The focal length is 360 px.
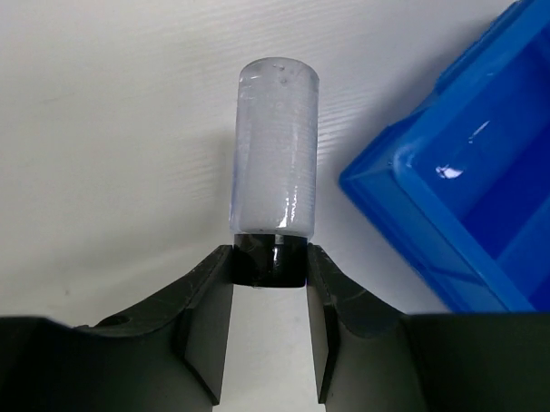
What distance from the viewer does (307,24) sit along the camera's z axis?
0.744 feet

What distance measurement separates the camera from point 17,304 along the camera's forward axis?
0.19 m

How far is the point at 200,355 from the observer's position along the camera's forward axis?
8.8cm

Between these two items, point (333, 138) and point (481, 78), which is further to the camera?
point (333, 138)

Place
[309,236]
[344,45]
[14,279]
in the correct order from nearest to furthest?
[309,236]
[14,279]
[344,45]

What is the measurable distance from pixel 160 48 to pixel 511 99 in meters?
0.24

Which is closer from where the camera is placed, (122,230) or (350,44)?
(122,230)

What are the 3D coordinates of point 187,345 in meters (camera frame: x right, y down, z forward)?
(-0.019, 0.030, 0.077)

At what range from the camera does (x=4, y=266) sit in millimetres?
193

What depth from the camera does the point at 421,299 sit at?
23.8 cm

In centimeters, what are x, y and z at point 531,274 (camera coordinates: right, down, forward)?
(18.6, 5.0, 25.0)

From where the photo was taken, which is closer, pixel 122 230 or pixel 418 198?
pixel 418 198

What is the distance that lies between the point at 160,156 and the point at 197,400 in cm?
15.3

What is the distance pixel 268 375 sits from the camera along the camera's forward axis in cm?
21.9

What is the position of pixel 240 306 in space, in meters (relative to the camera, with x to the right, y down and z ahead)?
(-0.021, 0.061, 0.216)

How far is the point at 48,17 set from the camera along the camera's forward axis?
0.20 m

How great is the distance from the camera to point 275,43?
22.3 cm

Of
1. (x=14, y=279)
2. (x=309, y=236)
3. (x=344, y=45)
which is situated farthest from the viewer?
(x=344, y=45)

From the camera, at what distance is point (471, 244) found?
0.15 metres

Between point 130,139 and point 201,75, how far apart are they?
0.06m

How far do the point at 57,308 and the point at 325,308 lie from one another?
180 mm

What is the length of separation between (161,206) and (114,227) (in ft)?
0.09

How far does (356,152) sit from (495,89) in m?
0.11
